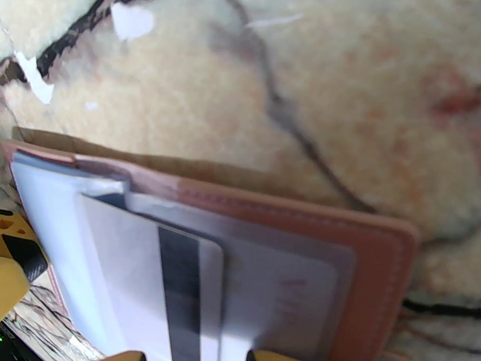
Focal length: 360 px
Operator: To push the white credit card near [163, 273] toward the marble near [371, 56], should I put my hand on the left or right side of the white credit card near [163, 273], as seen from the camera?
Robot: left
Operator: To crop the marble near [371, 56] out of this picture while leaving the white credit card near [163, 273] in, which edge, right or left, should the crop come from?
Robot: right
